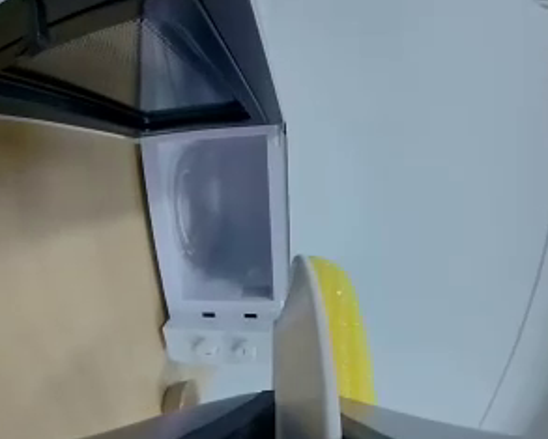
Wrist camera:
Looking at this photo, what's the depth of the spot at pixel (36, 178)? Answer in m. about 0.225 m
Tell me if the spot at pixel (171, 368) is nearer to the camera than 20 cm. no
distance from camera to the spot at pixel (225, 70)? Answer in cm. about 18.5 cm
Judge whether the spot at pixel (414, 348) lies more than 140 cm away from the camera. no
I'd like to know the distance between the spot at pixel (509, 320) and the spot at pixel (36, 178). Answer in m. about 1.538 m
